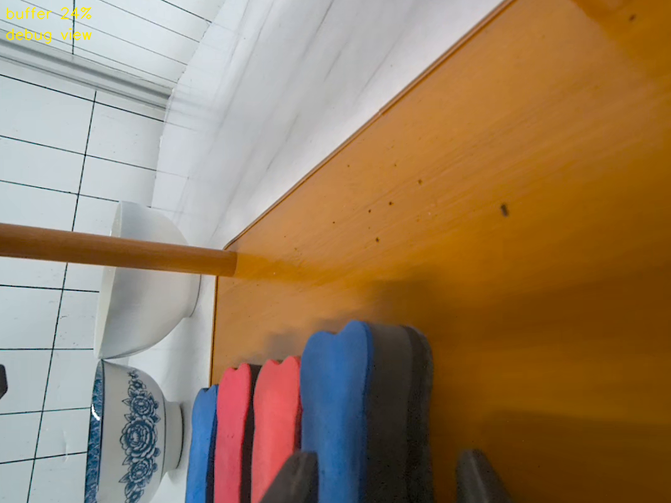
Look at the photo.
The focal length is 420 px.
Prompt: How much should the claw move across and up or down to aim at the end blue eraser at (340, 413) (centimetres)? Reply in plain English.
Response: Slide 1.2 cm left and 0.3 cm up.

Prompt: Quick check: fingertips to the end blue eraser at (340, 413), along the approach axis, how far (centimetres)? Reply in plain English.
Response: Around 1.4 cm forward.

